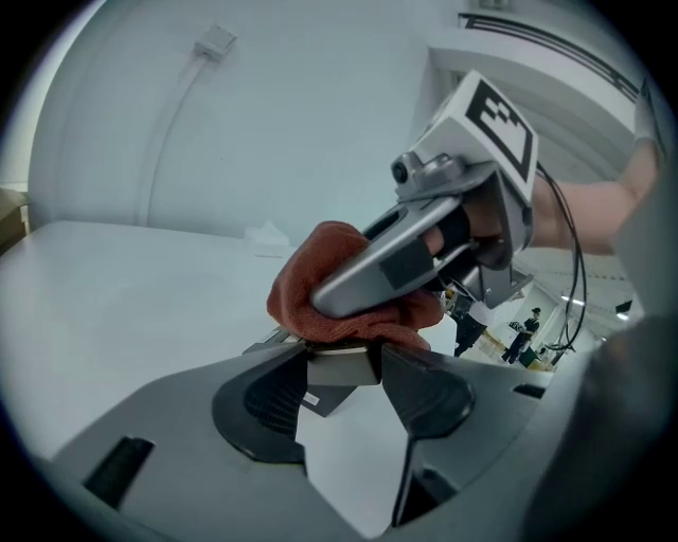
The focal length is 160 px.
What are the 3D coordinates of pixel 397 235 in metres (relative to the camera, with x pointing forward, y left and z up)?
(0.098, -0.037, 0.022)

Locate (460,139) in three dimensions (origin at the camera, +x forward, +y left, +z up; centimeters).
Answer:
(7.0, -7.6, 8.3)

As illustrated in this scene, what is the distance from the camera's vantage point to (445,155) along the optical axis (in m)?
0.093

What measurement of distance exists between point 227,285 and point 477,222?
1.104ft

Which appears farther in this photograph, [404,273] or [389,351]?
[404,273]

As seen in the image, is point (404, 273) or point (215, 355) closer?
point (404, 273)

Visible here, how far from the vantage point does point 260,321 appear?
0.214 meters

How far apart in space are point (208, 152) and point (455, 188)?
0.549 meters

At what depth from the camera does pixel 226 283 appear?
0.245m

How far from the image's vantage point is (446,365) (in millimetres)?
41

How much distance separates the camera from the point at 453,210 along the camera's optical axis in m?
0.092

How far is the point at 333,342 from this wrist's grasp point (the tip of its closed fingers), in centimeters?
1.4

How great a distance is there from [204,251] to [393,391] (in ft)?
1.344

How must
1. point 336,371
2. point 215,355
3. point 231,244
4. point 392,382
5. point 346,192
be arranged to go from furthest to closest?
point 346,192 > point 231,244 > point 215,355 > point 336,371 > point 392,382

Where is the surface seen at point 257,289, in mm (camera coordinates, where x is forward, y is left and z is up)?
(275, 152, -37)

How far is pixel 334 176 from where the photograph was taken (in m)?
0.673

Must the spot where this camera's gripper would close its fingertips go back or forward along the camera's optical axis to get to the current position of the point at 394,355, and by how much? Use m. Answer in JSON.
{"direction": "back", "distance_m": 0.048}

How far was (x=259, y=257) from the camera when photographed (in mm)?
381

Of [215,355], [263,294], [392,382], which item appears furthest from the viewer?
[263,294]

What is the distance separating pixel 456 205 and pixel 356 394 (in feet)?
0.757

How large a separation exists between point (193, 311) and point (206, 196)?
15.08 inches

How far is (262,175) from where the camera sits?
0.451m

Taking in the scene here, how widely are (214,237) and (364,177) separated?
0.793m

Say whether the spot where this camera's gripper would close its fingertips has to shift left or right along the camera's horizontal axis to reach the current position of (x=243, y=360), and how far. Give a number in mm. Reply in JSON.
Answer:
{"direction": "left", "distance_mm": 41}

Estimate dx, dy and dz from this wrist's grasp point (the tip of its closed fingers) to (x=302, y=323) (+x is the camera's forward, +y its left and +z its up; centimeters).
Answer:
(0.3, 3.6, 1.4)

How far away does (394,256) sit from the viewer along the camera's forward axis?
9.8 centimetres

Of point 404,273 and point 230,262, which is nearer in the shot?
point 404,273
